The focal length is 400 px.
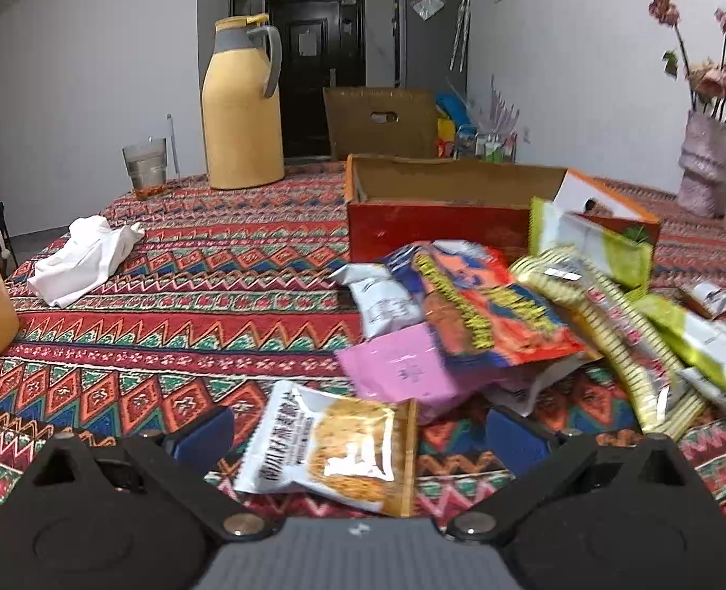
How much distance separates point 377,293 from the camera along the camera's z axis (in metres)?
0.27

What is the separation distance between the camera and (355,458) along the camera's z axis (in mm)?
165

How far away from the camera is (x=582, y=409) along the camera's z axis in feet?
0.67

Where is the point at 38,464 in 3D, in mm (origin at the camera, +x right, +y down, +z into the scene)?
(-75, 38, 61)

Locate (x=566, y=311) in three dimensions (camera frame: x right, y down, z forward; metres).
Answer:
(0.137, 0.010, 0.242)

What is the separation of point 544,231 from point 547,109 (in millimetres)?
1714

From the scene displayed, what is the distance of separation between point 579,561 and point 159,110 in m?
3.07

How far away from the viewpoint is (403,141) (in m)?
1.25

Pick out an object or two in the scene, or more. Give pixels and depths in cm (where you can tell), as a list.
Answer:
- glass (146, 165)
- pink pouch (399, 366): 21.7 cm
- white cloth (87, 255): 34.4 cm
- yellow thermos (243, 107): 57.5 cm
- orange chip bag (494, 313): 20.0 cm
- patterned tablecloth (183, 329): 28.0 cm

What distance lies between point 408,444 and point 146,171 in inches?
25.80

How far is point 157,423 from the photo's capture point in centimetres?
19.7

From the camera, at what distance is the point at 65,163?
95.02 inches

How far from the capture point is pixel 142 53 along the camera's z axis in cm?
210.7

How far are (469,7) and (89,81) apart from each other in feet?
9.75

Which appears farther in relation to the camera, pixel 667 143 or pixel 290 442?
pixel 667 143

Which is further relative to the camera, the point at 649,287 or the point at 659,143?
the point at 659,143

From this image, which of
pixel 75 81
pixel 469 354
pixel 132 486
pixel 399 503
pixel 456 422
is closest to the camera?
pixel 132 486

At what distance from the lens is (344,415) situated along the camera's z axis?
0.18 meters
